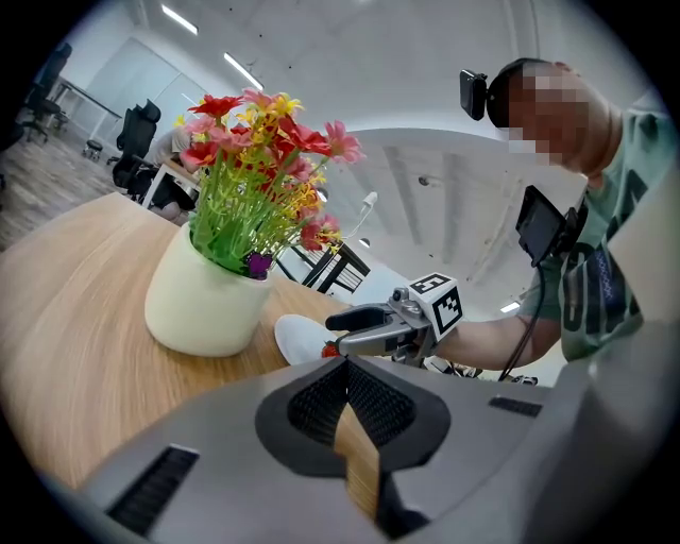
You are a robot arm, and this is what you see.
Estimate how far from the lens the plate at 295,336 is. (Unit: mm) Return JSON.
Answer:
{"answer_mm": 215}
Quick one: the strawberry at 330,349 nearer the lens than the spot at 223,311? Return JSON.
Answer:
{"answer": false}
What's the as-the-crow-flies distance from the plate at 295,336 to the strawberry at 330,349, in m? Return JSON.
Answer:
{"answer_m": 0.056}
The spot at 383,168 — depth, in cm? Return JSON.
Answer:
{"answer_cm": 380.3}
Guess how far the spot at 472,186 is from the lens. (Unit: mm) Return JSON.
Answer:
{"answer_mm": 2347}
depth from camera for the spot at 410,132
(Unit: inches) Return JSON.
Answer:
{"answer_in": 40.8}
